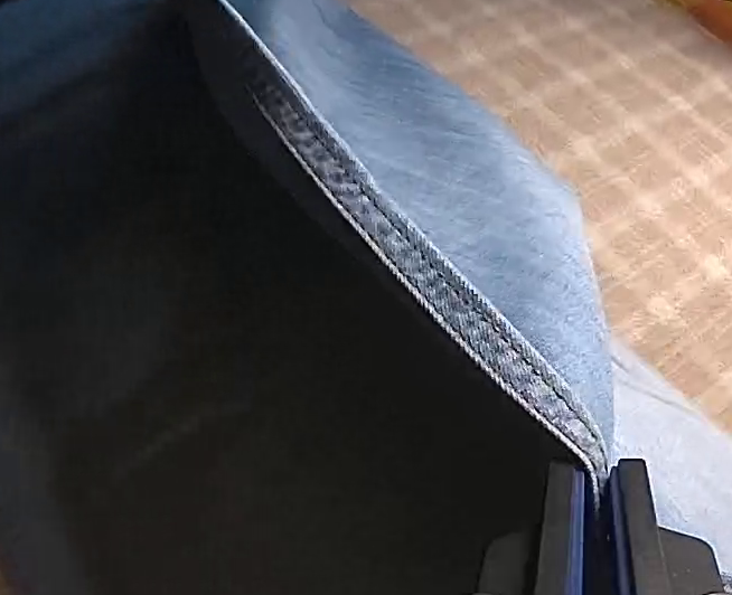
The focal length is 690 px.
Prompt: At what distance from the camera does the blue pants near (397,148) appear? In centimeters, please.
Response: Around 19.4 cm.

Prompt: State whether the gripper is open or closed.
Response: Nearly closed, pinching the fabric

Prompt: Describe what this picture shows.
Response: A gripper with two dark jaws is at the stitched hem of a piece of blue denim clothing, with a tan checked surface behind it.

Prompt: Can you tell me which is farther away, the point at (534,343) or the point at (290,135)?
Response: The point at (290,135).

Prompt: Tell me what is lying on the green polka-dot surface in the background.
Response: The background surface isn't green with polka dots; it's tan with a checked pattern, and blue denim is lying on it.

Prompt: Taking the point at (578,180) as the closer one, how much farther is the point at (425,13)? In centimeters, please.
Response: Around 8.7 cm.

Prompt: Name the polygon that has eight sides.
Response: A polygon with eight sides is called an octagon.

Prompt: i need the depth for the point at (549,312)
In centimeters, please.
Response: Around 14.4 cm.

